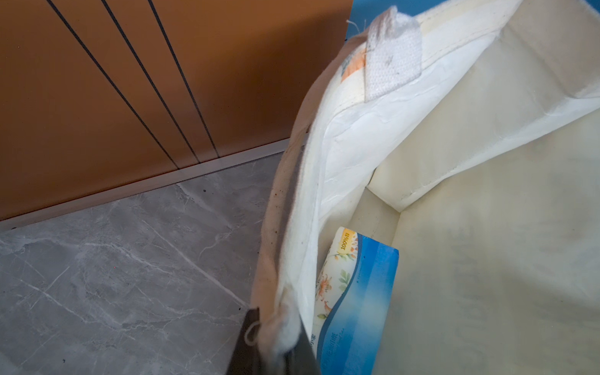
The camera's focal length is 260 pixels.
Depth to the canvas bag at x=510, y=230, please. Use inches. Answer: It's about 10 in away.
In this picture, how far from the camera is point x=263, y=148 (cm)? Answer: That's 44 cm.
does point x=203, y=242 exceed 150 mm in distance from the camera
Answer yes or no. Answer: yes
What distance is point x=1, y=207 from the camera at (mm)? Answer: It's roughly 363 mm from the lens.
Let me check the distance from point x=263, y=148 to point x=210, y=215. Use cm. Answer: Around 14 cm, point to point.
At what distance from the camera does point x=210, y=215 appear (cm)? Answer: Depth: 39 cm.
